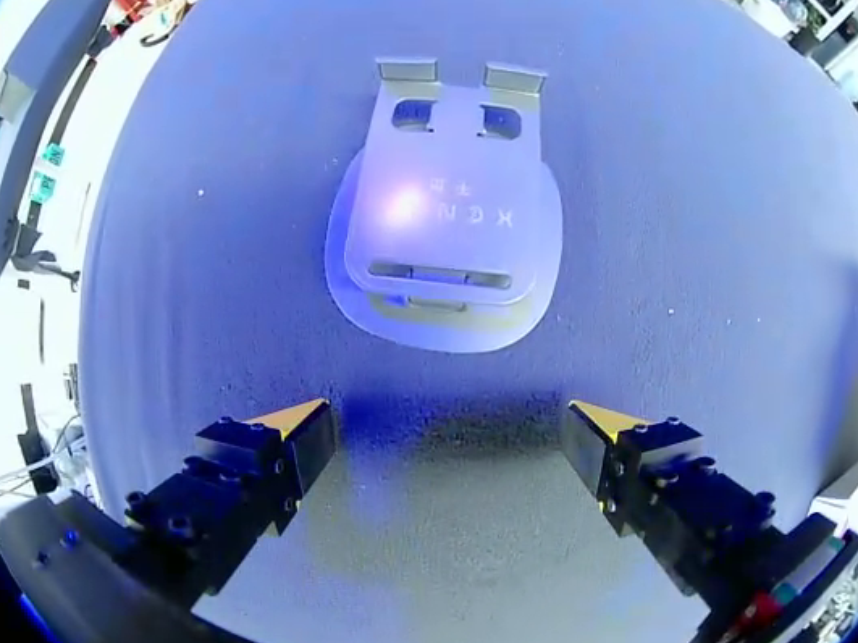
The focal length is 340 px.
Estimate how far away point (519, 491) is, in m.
0.106
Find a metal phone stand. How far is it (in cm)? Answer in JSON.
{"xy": [445, 214], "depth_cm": 10.0}
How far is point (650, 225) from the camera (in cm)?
11.9
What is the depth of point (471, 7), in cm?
13.5
